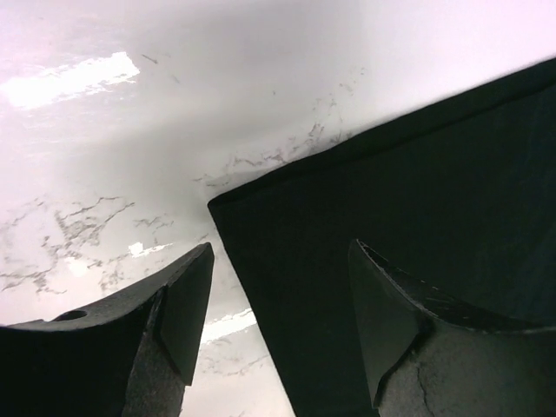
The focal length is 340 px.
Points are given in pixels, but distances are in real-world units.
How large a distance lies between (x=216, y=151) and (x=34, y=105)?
70 mm

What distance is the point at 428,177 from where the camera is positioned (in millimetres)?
188

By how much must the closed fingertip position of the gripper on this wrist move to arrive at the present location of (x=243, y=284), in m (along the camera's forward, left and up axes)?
(0.031, 0.019, -0.021)

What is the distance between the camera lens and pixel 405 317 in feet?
0.27

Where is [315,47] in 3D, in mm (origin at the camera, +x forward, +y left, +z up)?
(147, -14, 71)

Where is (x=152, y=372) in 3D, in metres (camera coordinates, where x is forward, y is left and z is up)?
(0.082, 0.032, -0.039)

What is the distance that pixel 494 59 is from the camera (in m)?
0.17

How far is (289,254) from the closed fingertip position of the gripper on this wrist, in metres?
0.03

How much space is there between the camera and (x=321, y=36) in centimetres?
14.6

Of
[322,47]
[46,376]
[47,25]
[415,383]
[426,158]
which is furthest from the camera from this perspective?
[426,158]

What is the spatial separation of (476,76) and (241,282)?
0.532 feet

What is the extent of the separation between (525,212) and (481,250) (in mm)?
37

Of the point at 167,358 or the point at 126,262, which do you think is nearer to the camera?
the point at 167,358

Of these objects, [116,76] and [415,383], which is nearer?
[415,383]

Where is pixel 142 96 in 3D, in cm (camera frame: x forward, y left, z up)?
(13.6, 5.6, 4.5)

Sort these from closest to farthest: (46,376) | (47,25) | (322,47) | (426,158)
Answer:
(46,376)
(47,25)
(322,47)
(426,158)

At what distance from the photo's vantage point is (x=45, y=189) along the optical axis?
138 mm

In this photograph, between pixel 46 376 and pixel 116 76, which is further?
pixel 116 76

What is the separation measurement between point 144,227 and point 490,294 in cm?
22.8

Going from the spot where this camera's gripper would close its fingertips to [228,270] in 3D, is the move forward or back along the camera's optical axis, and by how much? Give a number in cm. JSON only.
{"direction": "forward", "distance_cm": 2.6}

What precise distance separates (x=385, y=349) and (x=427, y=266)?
128mm

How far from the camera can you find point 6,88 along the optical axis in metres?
0.12

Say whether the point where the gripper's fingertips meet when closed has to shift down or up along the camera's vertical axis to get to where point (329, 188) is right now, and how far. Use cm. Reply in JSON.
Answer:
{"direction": "up", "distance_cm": 2.9}

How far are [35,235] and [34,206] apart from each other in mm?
13

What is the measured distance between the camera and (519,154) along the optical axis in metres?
0.20

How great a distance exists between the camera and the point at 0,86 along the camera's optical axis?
0.401 feet

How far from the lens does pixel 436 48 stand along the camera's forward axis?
163 mm
